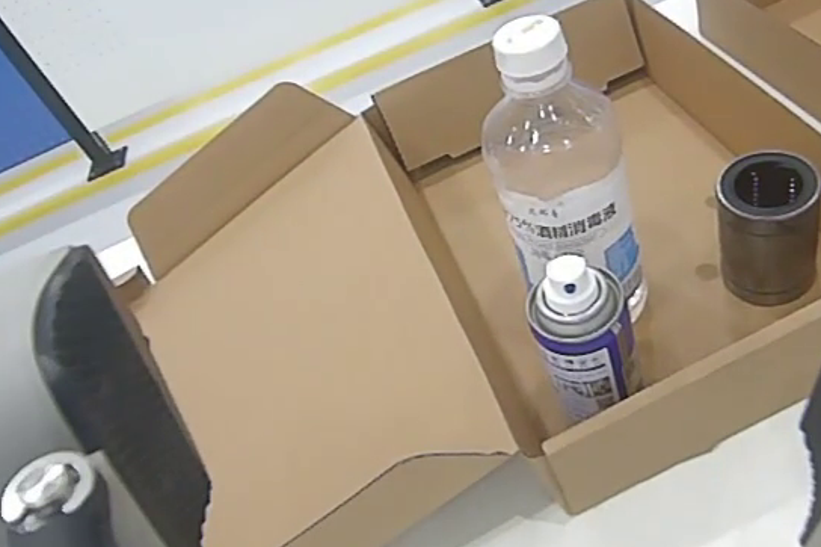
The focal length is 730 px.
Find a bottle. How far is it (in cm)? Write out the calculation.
Pixel: (554, 145)
Edge pixels: (493, 181), (623, 161)
Apparent size = sqrt((623 - 493)**2 + (181 - 161)**2) = 132 px
Actual size ~ 6.0 cm
Depth = focal length * actual size / apparent size = 730 * 6.0 / 132 = 33.2 cm
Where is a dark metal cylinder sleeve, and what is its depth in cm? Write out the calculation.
Pixel: (768, 195)
Edge pixels: (769, 151), (769, 304)
Apparent size = 304 - 151 = 153 px
Actual size ~ 8.1 cm
Depth = focal length * actual size / apparent size = 730 * 8.1 / 153 = 38.6 cm
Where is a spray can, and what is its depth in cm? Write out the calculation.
Pixel: (581, 324)
Edge pixels: (540, 349), (629, 316)
Apparent size = sqrt((629 - 540)**2 + (349 - 316)**2) = 95 px
Actual size ~ 4.1 cm
Depth = focal length * actual size / apparent size = 730 * 4.1 / 95 = 31.5 cm
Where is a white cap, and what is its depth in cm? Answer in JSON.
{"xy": [527, 52], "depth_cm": 29.8}
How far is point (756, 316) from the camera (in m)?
0.392
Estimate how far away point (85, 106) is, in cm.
239.6
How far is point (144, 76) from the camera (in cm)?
238.9
